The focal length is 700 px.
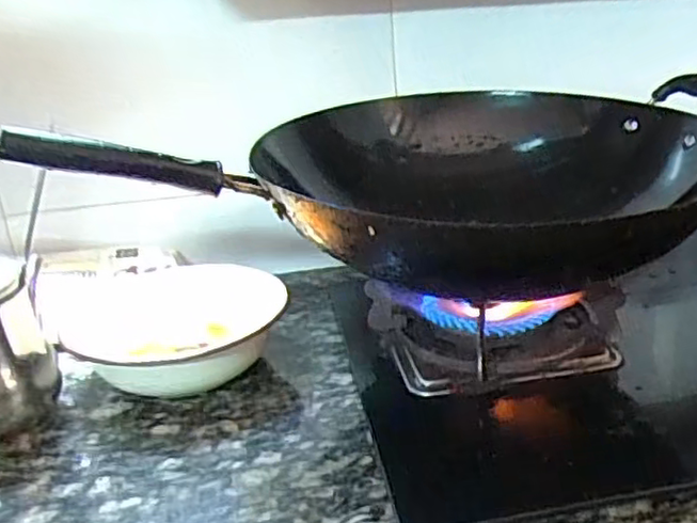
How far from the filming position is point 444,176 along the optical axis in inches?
26.44

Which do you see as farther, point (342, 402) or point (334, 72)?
point (334, 72)

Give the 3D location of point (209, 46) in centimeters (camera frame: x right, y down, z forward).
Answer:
(-15.5, -24.2, 80.3)

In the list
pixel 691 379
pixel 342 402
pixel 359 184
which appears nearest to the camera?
pixel 342 402

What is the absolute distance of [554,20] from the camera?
0.809m

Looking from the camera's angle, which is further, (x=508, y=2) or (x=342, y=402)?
(x=508, y=2)

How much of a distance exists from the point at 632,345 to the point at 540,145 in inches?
18.20

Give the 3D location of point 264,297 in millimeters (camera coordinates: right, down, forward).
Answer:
(-80, 34, 680)

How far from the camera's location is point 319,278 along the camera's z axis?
830 mm

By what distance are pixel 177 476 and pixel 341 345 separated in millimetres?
215

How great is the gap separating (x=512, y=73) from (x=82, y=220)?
0.542 metres

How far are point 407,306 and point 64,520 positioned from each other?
12.39 inches

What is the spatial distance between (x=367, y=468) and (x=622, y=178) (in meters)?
0.378

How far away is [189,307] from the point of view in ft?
2.344

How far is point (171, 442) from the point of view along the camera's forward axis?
0.554 meters

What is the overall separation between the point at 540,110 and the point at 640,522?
1.542 ft

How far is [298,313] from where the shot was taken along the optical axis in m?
0.740

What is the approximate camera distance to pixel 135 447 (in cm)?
54.9

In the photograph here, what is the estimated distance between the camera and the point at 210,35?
792mm

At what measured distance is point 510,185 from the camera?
675 millimetres

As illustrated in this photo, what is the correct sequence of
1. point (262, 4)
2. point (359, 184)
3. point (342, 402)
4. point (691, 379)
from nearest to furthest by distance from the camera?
point (342, 402) → point (359, 184) → point (262, 4) → point (691, 379)

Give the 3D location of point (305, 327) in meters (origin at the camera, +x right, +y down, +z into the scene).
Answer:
(-0.043, 0.066, 0.716)

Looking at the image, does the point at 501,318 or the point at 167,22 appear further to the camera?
the point at 167,22
